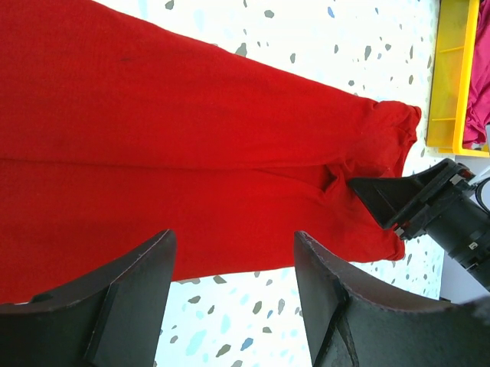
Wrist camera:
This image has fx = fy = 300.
Relative to the end effector, the red cloth @ column 140, row 130 falls on the left.
Depth-wise, along the approach, the red cloth @ column 140, row 130 lies in front of the fingers by 4.4 in.
